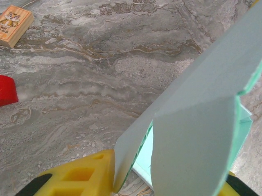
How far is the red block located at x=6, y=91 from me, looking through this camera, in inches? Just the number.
7.1
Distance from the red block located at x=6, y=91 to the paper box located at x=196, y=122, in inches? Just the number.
8.3
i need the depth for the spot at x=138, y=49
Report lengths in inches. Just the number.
10.4
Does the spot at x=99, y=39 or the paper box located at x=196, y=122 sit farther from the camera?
spot at x=99, y=39
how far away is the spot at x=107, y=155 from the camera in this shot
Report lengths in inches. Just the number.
3.2
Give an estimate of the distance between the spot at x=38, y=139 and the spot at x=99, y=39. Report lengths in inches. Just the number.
6.5
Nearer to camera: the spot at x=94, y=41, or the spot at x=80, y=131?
spot at x=80, y=131
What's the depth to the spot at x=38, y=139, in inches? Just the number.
7.2
